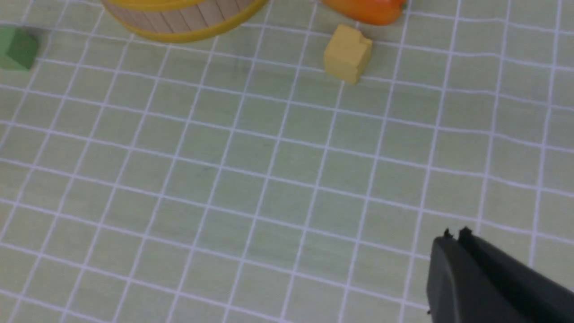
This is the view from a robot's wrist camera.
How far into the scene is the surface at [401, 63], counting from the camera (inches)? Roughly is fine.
16 inches.
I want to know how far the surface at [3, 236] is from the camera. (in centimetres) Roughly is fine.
41 centimetres.
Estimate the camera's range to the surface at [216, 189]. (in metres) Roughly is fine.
0.40 metres.
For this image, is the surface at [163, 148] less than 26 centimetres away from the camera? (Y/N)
N.
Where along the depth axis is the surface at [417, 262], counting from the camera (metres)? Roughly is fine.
0.35 metres.
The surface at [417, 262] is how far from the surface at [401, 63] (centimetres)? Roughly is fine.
20 centimetres.
